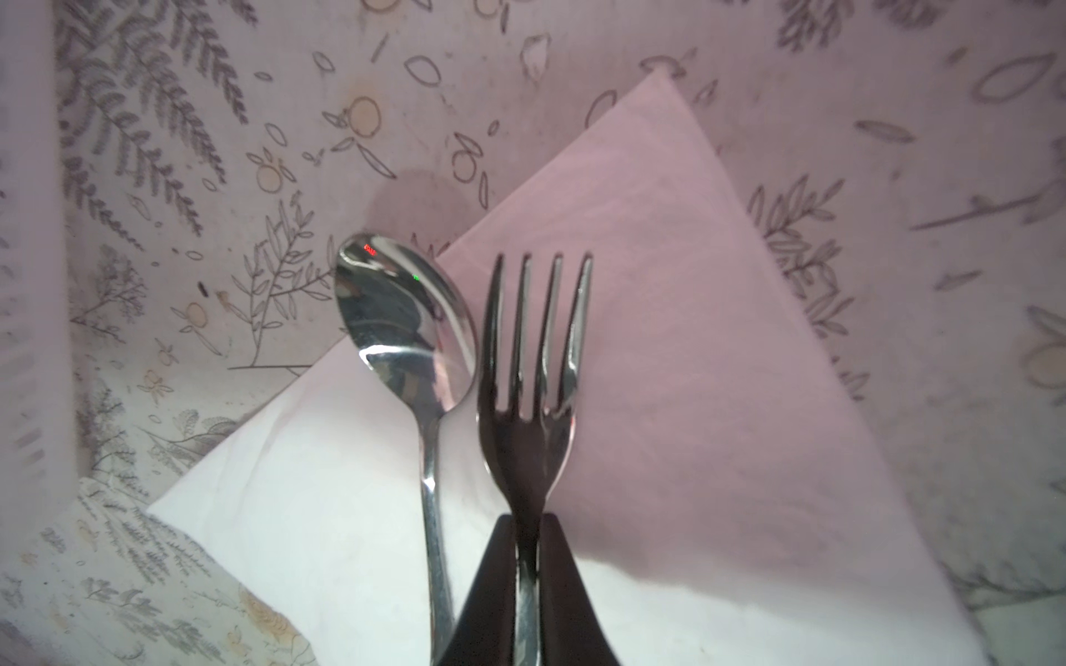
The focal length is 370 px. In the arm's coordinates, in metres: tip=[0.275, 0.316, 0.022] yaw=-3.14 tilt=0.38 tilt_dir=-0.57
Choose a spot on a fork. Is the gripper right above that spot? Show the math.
Fork: pixel (528, 455)
Spot straight below the gripper: (533, 514)
Error right in the image ≈ 0.001 m
Error up in the image ≈ 0.022 m
Image right, in the arm's axes = (cos(yaw), sin(yaw)) = (cos(-3.14), sin(-3.14)) = (-1.000, -0.002)
Image up, in the arm's axes = (-sin(yaw), cos(yaw)) = (0.002, -1.000)
Move = error right · image right + error up · image up = 0.001 · (-1.000, -0.002) + 0.022 · (0.002, -1.000) = (-0.001, -0.022) m
Goal = tip + move = (0.275, 0.316) + (-0.001, -0.022) = (0.274, 0.294) m
Distance to move = √((-0.001)² + (-0.022)²) = 0.022 m
Lined up (within 0.02 m)? 0.022 ≥ 0.02, so no
